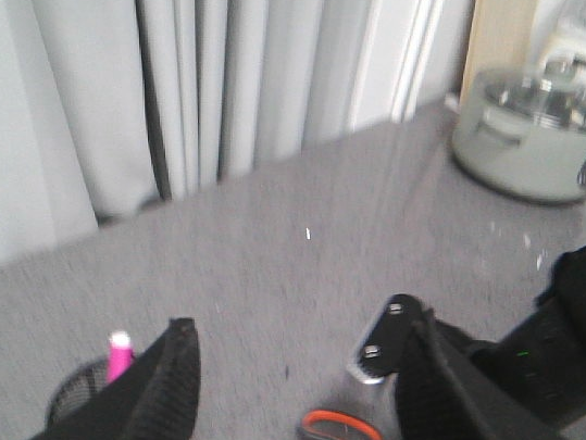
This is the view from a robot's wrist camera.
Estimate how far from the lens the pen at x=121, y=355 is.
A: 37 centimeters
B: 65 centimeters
A
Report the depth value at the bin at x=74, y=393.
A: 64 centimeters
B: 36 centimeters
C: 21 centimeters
B
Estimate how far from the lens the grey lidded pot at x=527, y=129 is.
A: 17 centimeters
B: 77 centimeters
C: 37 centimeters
B
